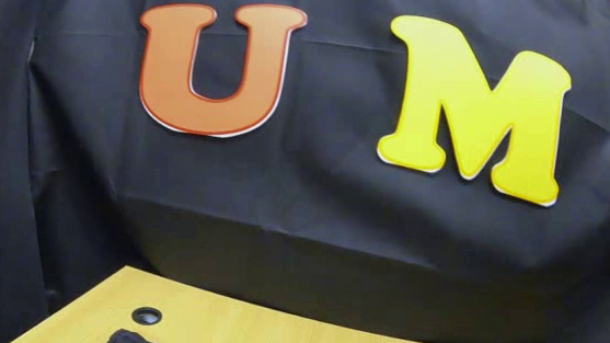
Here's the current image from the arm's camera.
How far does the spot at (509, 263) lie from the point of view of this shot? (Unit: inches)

20.2

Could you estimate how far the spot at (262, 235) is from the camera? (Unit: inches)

22.4

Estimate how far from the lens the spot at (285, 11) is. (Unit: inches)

21.5

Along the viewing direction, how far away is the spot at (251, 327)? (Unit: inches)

20.8

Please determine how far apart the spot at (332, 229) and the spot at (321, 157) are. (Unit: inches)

5.1

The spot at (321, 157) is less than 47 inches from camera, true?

yes

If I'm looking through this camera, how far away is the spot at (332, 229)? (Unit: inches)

21.8

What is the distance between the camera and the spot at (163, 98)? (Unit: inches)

22.8

